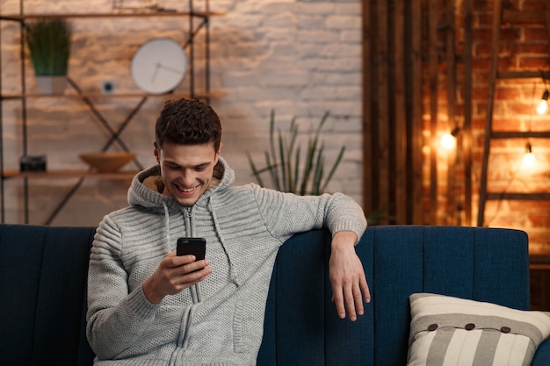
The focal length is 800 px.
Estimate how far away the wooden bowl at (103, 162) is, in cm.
406.2
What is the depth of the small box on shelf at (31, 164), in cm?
414.8
